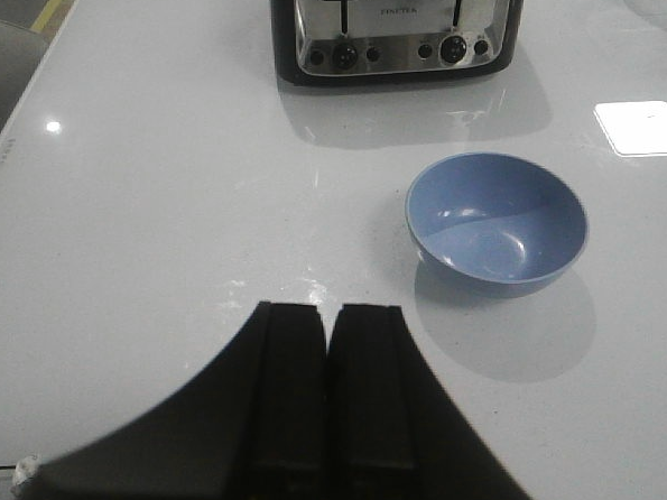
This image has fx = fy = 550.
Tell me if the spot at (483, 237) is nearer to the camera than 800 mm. Yes
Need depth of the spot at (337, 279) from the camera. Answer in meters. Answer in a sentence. Measured from the camera, the spot at (337, 279) is 0.454 m away.
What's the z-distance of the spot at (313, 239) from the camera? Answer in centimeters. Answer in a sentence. The spot at (313, 239) is at a depth of 48.2 cm.
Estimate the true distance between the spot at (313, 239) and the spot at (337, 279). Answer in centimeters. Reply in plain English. Straight-line distance, the spot at (313, 239) to the spot at (337, 279): 4.9 cm.
